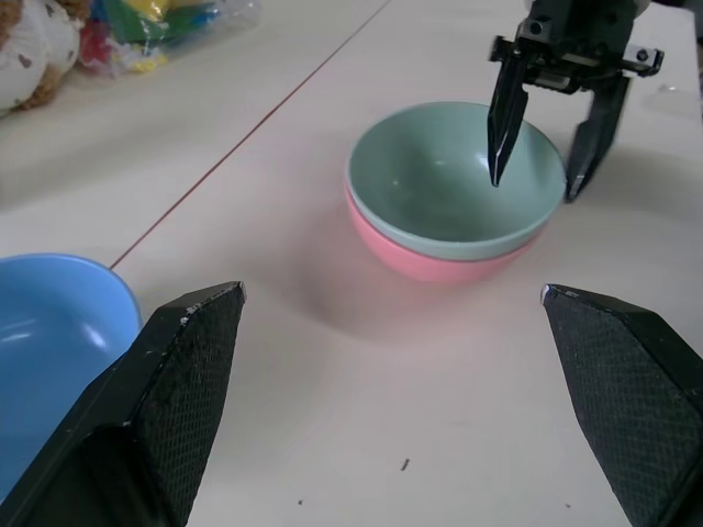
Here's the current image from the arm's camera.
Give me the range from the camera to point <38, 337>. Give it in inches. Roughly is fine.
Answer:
9 in
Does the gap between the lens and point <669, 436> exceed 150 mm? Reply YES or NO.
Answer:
NO
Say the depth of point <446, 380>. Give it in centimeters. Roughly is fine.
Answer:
24 cm
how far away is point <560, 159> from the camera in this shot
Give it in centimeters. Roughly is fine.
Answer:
24 cm
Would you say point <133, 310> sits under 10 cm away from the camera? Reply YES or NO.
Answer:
NO
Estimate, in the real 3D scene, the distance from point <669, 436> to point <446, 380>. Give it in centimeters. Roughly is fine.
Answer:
18 cm
